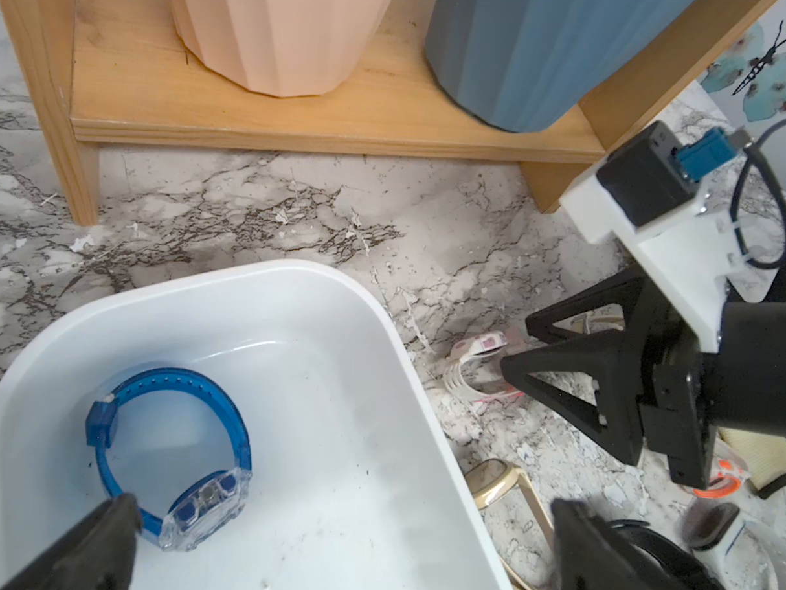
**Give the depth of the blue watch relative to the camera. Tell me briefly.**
Depth: 17.7 cm.

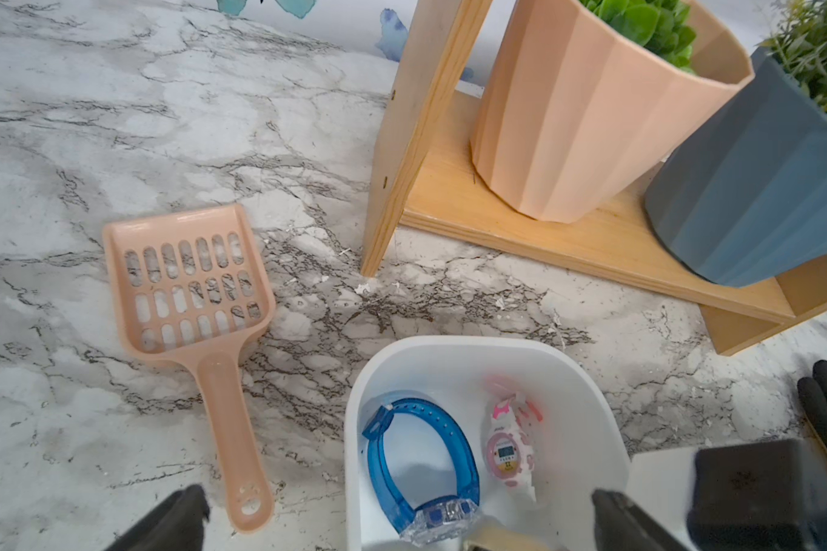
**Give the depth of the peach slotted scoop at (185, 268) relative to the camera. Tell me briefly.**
Depth: 28.6 cm.

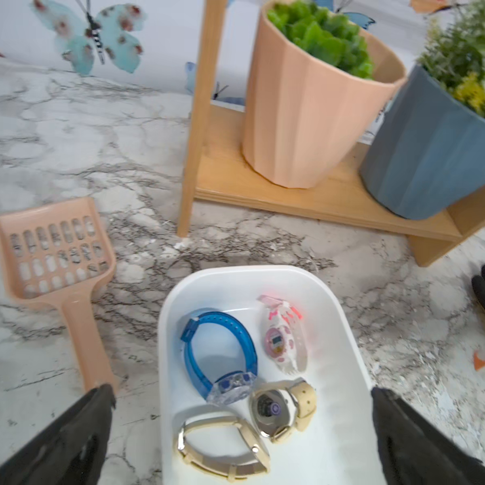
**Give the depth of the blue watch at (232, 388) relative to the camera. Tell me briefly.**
Depth: 21.7 cm.

